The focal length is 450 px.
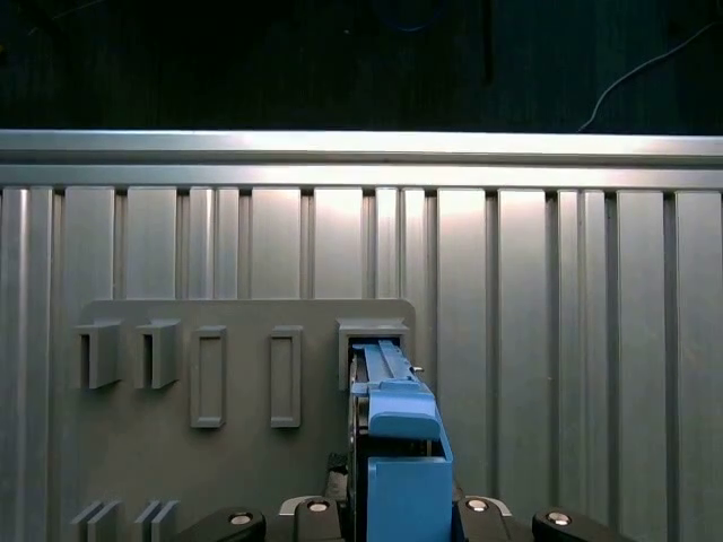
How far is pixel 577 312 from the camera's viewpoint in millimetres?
290

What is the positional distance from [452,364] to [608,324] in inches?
4.18

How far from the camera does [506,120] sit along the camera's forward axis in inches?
43.29

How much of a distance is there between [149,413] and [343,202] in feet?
0.58

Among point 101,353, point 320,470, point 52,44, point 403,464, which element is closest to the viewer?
point 403,464

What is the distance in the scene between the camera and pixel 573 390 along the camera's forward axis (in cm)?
28.8

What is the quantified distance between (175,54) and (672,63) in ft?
4.09

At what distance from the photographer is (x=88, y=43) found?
3.566 ft

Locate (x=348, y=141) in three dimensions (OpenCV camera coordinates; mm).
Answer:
(-9, -86, 285)

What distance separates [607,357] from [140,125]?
113.9 centimetres

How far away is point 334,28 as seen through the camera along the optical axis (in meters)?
1.10

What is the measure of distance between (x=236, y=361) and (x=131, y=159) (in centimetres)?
14.5

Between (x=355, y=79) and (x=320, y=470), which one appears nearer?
(x=320, y=470)

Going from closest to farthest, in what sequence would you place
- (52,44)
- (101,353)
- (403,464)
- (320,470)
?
(403,464) → (101,353) → (320,470) → (52,44)

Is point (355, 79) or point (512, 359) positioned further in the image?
point (355, 79)

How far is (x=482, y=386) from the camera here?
11.27 inches

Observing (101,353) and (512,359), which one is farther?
(512,359)

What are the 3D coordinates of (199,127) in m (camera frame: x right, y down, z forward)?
(-0.400, -0.368, 1.094)

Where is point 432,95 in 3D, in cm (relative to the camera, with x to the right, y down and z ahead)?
(17.3, -44.6, 109.7)

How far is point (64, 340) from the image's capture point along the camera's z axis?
278mm

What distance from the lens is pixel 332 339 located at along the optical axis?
10.91 inches

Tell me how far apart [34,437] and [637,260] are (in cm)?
40.3

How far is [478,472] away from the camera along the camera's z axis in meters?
0.28
